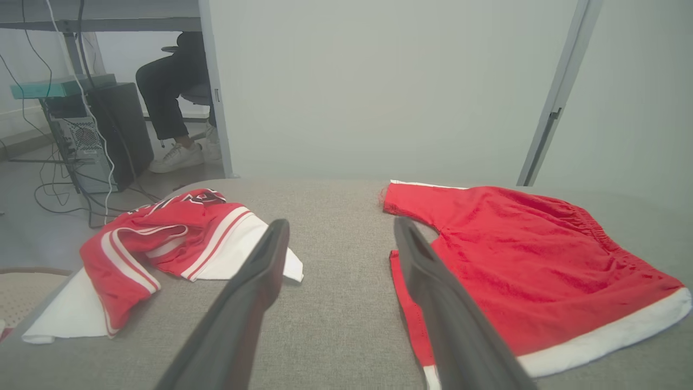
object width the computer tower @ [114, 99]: 42.4 cm
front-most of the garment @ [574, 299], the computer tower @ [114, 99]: the garment
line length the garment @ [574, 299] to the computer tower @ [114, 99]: 163.6 cm
